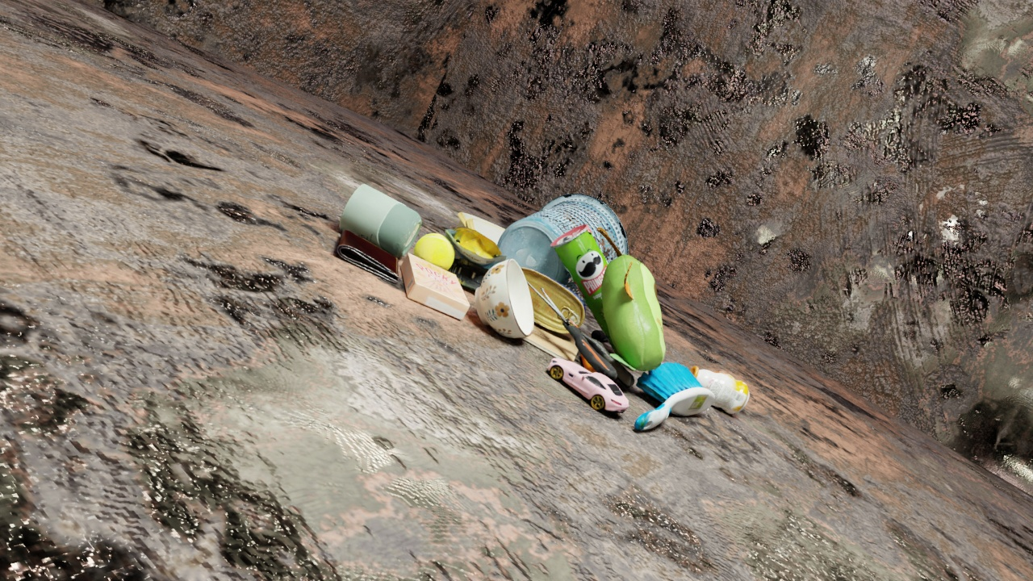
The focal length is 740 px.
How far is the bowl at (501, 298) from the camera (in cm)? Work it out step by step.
Edges: (506, 259), (506, 337)
Physical size ≈ 11.2 cm
Apparent size = 337 - 259 = 78 px
Depth = focal length × physical size / apparent size = 740 × 11.2 / 78 = 106.3 cm
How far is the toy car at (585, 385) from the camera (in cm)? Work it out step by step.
Edges: (553, 357), (624, 410)
Physical size ≈ 11.8 cm
Apparent size = √((624 - 553)² + (410 - 357)²) = 89 px
Depth = focal length × physical size / apparent size = 740 × 11.8 / 89 = 98.1 cm
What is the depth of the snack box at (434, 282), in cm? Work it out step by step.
Edges: (400, 271), (470, 305)
Physical size ≈ 11.3 cm
Apparent size = √((470 - 400)² + (305 - 271)²) = 78 px
Depth = focal length × physical size / apparent size = 740 × 11.3 / 78 = 107.2 cm
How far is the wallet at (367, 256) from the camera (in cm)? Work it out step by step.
Edges: (336, 247), (398, 278)
Physical size ≈ 10.2 cm
Apparent size = √((398 - 336)² + (278 - 247)²) = 69 px
Depth = focal length × physical size / apparent size = 740 × 10.2 / 69 = 109.4 cm
